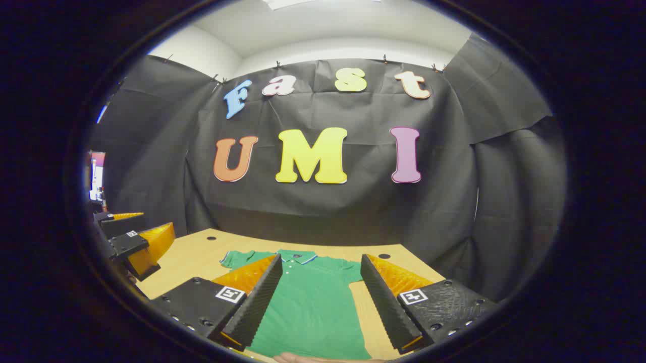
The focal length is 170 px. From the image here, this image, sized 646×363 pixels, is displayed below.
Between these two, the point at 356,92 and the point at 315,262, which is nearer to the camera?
the point at 315,262

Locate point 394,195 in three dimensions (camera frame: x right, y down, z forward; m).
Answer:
(0.330, 0.052, 0.706)

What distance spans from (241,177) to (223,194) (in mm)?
163

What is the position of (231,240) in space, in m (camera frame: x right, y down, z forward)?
(-0.478, 0.319, 0.700)

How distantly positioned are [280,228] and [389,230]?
0.546m

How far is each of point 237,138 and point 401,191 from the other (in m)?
0.982

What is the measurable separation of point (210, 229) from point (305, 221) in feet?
2.048

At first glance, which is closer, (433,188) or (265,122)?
(433,188)

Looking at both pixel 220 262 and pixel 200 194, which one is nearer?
pixel 220 262

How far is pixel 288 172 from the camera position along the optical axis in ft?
2.585

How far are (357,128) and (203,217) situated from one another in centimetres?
109.7

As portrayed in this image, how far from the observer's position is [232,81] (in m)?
0.950

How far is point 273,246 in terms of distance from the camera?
71.1 cm

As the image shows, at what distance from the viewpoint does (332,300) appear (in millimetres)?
335

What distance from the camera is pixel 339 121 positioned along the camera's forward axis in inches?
31.19

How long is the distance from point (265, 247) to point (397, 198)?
0.677 metres

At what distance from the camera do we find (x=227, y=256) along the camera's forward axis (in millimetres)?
517

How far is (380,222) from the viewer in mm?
735

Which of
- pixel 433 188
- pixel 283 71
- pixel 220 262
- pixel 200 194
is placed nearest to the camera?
pixel 220 262

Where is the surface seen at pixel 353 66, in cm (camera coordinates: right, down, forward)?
(20.2, -94.3, 81.8)

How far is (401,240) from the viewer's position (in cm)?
74.0

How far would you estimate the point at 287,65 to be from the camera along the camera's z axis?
899 millimetres

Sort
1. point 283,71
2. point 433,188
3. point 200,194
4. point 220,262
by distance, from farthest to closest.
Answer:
point 283,71 → point 200,194 → point 433,188 → point 220,262
